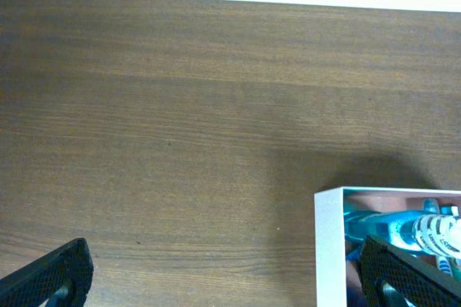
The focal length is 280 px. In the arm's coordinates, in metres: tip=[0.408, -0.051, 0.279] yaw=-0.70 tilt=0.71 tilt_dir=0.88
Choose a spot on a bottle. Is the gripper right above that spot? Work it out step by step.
Bottle: at (415, 231)
Spot straight below the gripper: (227, 232)
Offset right in the image ≈ 0.161 m
Offset up in the image ≈ 0.005 m
Image right, in the arm's axes = (cos(yaw), sin(yaw)) = (cos(-0.70), sin(-0.70)) = (0.765, -0.644)
Image up, in the arm's axes = (-sin(yaw), cos(yaw)) = (0.644, 0.765)
Move = offset right × image right + offset up × image up = 0.161 × (0.765, -0.644) + 0.005 × (0.644, 0.765) = (0.126, -0.100) m
Target = tip + move = (0.408, -0.051) + (0.126, -0.100) = (0.534, -0.151) m
Distance to move = √(0.126² + (-0.100)²) = 0.161 m
Lined up (within 0.02 m)? 0.161 ≥ 0.02, so no
